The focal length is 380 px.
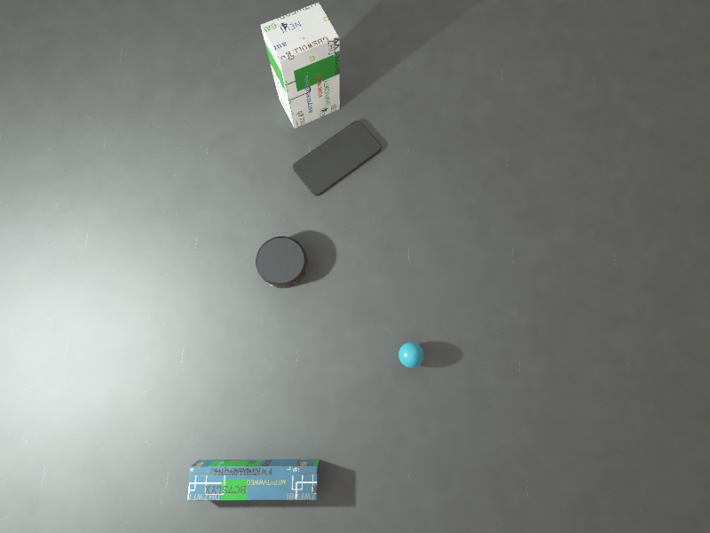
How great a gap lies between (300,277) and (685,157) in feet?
2.540

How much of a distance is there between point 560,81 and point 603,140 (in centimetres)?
14.8

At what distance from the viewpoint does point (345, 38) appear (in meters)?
0.757

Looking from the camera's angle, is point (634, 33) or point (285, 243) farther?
point (634, 33)

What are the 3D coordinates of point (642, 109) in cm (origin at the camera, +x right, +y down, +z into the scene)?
(57.1, -31.2, 74.7)

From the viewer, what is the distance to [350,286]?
0.653 metres

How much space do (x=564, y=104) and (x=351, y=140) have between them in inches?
17.02

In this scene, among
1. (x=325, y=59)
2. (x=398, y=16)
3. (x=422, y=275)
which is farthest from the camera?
(x=398, y=16)

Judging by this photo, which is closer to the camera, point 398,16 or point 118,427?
point 118,427

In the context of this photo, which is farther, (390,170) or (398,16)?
(398,16)

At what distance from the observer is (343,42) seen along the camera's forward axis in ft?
2.478

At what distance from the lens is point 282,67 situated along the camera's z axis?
0.557 meters

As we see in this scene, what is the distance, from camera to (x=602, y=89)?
754 millimetres

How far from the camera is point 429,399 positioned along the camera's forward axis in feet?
2.029

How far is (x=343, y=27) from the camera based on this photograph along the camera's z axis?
762mm

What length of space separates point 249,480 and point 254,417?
0.288ft

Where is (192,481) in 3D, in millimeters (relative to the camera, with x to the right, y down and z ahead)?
(-238, 314, 548)

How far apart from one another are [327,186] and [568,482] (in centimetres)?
63.2

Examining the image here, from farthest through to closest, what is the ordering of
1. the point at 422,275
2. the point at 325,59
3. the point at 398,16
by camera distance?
the point at 398,16, the point at 422,275, the point at 325,59

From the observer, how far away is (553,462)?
23.81 inches

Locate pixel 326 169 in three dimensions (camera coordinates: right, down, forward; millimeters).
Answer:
(-53, -178, 688)

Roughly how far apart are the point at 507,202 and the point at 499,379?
319 mm

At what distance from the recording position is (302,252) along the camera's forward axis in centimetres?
62.6
